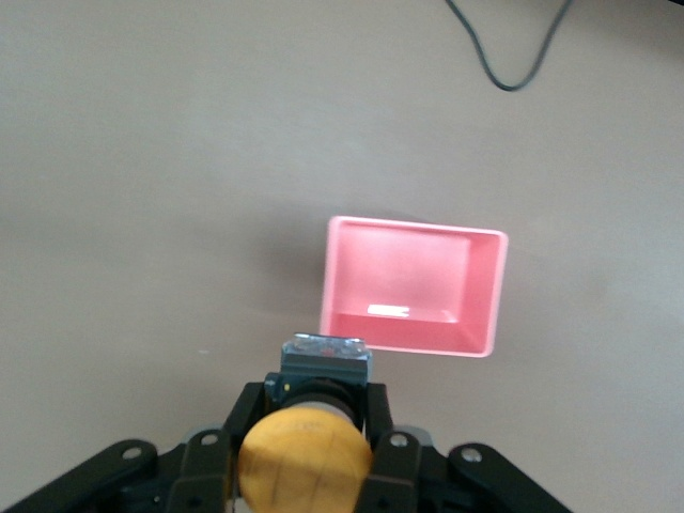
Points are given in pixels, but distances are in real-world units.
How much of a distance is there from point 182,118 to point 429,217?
0.840 ft

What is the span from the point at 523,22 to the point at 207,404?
1.601 ft

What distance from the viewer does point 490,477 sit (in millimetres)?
100

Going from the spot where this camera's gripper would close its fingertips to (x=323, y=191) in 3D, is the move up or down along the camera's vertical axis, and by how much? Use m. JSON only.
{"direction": "up", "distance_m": 0.124}

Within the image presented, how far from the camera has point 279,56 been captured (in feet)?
1.265

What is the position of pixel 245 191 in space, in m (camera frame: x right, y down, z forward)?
(-0.097, -0.065, 0.402)

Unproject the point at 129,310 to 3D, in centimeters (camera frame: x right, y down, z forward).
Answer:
(-21.8, 5.3, 41.7)

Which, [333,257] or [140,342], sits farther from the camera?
[140,342]

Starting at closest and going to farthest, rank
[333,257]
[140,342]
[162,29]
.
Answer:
[333,257]
[162,29]
[140,342]

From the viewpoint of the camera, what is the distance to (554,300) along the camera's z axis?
0.421 m

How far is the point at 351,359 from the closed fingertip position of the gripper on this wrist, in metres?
0.023

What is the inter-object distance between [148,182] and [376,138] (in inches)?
8.88

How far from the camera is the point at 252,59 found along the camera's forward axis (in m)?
0.386

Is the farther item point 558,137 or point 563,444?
point 563,444

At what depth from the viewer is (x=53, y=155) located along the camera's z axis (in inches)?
15.56

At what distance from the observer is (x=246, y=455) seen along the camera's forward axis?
0.116m

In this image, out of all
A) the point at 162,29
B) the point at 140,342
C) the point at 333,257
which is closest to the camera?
the point at 333,257

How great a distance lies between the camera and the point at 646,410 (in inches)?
17.25

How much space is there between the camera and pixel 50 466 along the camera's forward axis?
43.9 centimetres

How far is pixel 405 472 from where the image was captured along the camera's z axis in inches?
4.01

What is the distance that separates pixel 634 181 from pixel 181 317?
47.2 cm

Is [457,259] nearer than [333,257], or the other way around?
[333,257]

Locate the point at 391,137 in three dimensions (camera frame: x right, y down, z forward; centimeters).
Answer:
(4.5, -11.6, 39.7)

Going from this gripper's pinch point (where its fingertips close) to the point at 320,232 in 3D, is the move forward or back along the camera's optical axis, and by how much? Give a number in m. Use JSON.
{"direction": "forward", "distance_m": 0.245}

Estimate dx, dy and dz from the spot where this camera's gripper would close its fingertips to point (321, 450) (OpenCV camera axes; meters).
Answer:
(0.004, -0.007, -0.051)

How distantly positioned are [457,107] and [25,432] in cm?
55.5

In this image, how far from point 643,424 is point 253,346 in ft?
1.392
